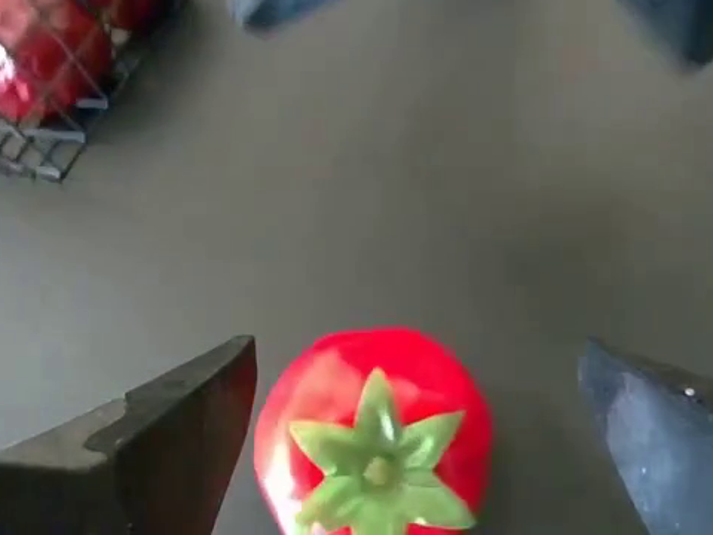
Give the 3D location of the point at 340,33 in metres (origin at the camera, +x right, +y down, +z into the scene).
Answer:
(-0.009, -0.140, 0.289)

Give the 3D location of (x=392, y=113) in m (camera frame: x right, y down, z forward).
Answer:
(0.019, -0.079, 0.246)

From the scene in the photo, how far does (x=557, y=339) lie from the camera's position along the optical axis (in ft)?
0.561

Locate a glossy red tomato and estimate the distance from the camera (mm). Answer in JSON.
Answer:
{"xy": [373, 455], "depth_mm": 109}

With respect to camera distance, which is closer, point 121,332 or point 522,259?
point 522,259

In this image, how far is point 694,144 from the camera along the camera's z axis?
19.2cm

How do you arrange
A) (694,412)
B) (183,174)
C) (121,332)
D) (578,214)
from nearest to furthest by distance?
(694,412), (578,214), (121,332), (183,174)

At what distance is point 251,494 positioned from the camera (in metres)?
0.176

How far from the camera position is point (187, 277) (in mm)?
233

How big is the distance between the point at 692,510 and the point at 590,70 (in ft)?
0.692

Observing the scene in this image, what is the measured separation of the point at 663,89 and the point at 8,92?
1.168 ft

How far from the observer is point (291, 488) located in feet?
0.373

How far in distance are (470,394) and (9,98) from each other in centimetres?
32.4

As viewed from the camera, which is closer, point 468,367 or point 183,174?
point 468,367

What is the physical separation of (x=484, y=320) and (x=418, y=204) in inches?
2.47

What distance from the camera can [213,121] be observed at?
0.932 feet

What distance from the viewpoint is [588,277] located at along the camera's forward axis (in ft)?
0.586

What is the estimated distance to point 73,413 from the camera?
21.7cm
